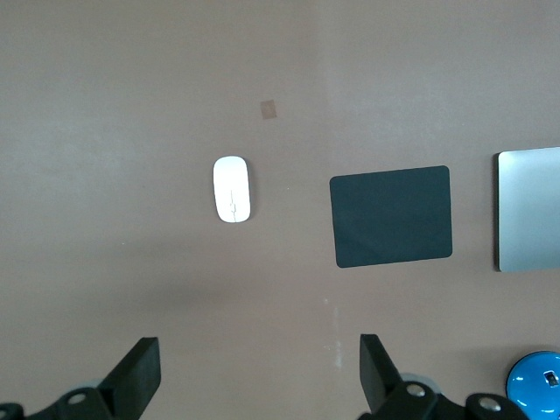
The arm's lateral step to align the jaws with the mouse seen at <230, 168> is 79 millimetres to the left.
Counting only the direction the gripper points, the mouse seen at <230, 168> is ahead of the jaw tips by 421 millimetres.
